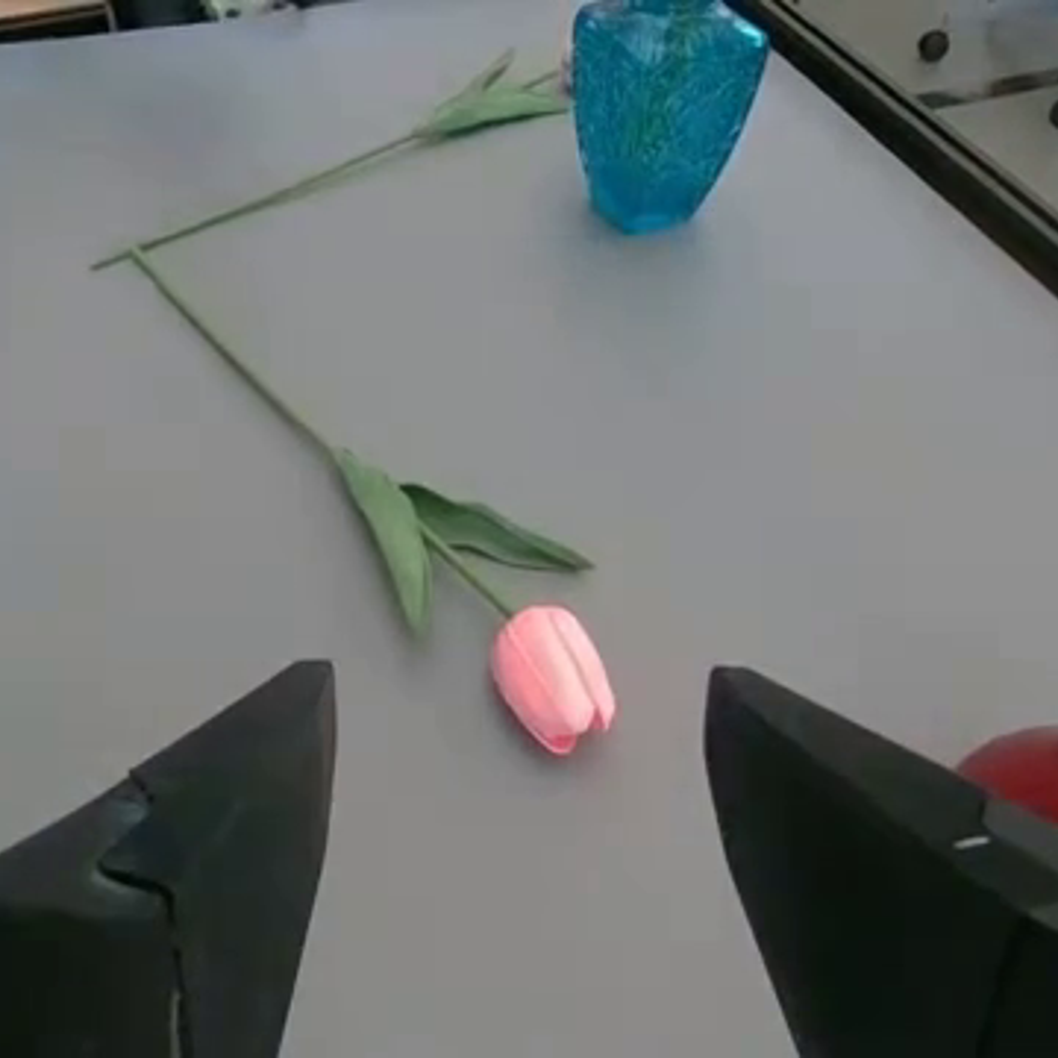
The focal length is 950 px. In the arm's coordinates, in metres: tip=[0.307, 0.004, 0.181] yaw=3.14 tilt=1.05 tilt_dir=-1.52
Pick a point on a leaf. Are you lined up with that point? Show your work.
Leaf: at (477, 530)
Going straight down, the gripper lands at: (538, 1045)
Gap right in the picture ≈ -0.011 m
Gap up in the picture ≈ 0.171 m
Picture right, in the arm's axes = (cos(yaw), sin(yaw)) = (cos(3.14), sin(3.14)) = (-1.000, 0.002)
Picture up, in the arm's axes = (-sin(yaw), cos(yaw)) = (-0.002, -1.000)
Move = gap right * picture right + gap up * picture up = -0.011 * (-1.000, 0.002) + 0.171 * (-0.002, -1.000) = (0.011, -0.171) m
Goal = tip + move = (0.307, 0.004) + (0.011, -0.171) = (0.318, -0.167) m
Distance to move = sqrt(0.011^2 + (-0.171)^2) = 0.171 m
Lined up (within 0.02 m)? 0.171 >= 0.02, so no
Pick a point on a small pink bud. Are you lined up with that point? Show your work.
Small pink bud: at (548, 671)
Going straight down, the gripper lands at: (538, 1045)
Gap right in the picture ≈ 0.010 m
Gap up in the picture ≈ 0.099 m
Picture right, in the arm's axes = (cos(yaw), sin(yaw)) = (cos(3.14), sin(3.14)) = (-1.000, 0.002)
Picture up, in the arm's axes = (-sin(yaw), cos(yaw)) = (-0.002, -1.000)
Move = gap right * picture right + gap up * picture up = 0.010 * (-1.000, 0.002) + 0.099 * (-0.002, -1.000) = (-0.010, -0.099) m
Goal = tip + move = (0.307, 0.004) + (-0.010, -0.099) = (0.297, -0.095) m
Distance to move = sqrt((-0.010)^2 + (-0.099)^2) = 0.100 m
Lined up (within 0.02 m)? 0.100 >= 0.02, so no
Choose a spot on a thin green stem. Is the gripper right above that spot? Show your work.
Thin green stem: at (136, 254)
Going straight down, the gripper lands at: (538, 1045)
Gap right in the picture ≈ -0.176 m
Gap up in the picture ≈ 0.350 m
Picture right, in the arm's axes = (cos(yaw), sin(yaw)) = (cos(3.14), sin(3.14)) = (-1.000, 0.002)
Picture up, in the arm's axes = (-sin(yaw), cos(yaw)) = (-0.002, -1.000)
Move = gap right * picture right + gap up * picture up = -0.176 * (-1.000, 0.002) + 0.350 * (-0.002, -1.000) = (0.175, -0.350) m
Goal = tip + move = (0.307, 0.004) + (0.175, -0.350) = (0.482, -0.346) m
Distance to move = sqrt(0.175^2 + (-0.350)^2) = 0.391 m
Lined up (within 0.02 m)? 0.391 >= 0.02, so no
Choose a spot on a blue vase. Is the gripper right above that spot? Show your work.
Blue vase: at (665, 54)
Going straight down, the gripper lands at: (538, 1045)
Gap right in the picture ≈ 0.076 m
Gap up in the picture ≈ 0.351 m
Picture right, in the arm's axes = (cos(yaw), sin(yaw)) = (cos(3.14), sin(3.14)) = (-1.000, 0.002)
Picture up, in the arm's axes = (-sin(yaw), cos(yaw)) = (-0.002, -1.000)
Move = gap right * picture right + gap up * picture up = 0.076 * (-1.000, 0.002) + 0.351 * (-0.002, -1.000) = (-0.077, -0.351) m
Goal = tip + move = (0.307, 0.004) + (-0.077, -0.351) = (0.230, -0.347) m
Distance to move = sqrt((-0.077)^2 + (-0.351)^2) = 0.359 m
Lined up (within 0.02 m)? 0.359 >= 0.02, so no
